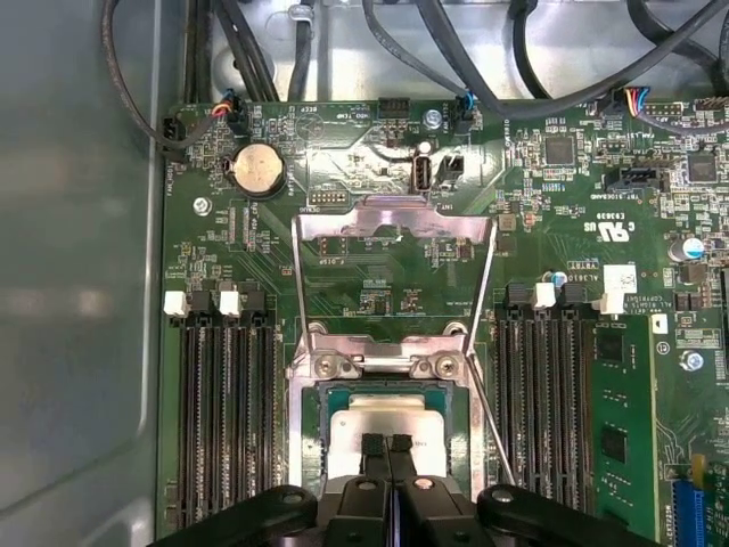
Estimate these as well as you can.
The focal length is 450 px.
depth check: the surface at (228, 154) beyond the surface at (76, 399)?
yes
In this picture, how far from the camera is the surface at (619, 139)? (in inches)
approx. 7.2 in
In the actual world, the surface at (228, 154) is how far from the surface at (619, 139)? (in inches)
approx. 6.3 in
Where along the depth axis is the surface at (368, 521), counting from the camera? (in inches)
approx. 3.6 in
